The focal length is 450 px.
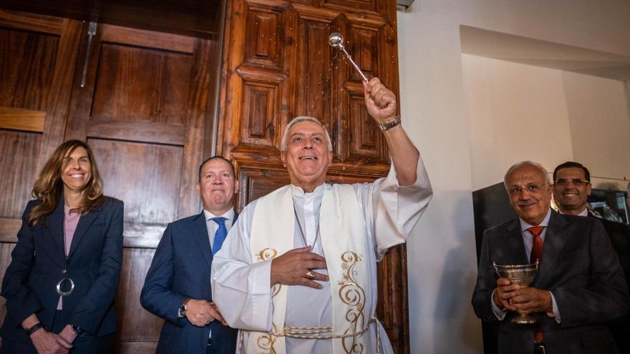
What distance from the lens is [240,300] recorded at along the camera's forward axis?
1.80 m

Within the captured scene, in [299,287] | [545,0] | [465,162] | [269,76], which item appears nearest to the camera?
[299,287]

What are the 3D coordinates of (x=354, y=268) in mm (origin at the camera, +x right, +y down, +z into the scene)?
(164, 378, 1863)

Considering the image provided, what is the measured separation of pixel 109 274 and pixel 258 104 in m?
1.42

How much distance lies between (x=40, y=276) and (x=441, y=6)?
3.76 metres

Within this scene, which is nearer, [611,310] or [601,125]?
[611,310]

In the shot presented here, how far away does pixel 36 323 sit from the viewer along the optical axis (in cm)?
221

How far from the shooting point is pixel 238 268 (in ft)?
6.17

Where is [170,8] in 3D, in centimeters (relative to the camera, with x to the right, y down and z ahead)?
(-108, -126, 338)

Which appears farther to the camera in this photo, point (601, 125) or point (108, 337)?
point (601, 125)

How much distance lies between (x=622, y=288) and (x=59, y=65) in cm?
393

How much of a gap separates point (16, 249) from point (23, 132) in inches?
49.6

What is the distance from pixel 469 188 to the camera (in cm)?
376

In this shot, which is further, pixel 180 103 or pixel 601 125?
pixel 601 125

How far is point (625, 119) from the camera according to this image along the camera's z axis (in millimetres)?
5402

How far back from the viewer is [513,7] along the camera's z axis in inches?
173

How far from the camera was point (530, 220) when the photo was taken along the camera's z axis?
8.65ft

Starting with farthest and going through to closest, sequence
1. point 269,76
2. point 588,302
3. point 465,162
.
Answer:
point 465,162 → point 269,76 → point 588,302

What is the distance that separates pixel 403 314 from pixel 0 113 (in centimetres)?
318

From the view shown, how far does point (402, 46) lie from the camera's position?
12.9 feet

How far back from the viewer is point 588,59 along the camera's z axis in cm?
487

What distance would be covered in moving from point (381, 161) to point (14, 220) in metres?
2.59

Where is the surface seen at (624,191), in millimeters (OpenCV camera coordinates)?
(3206, 148, 4680)
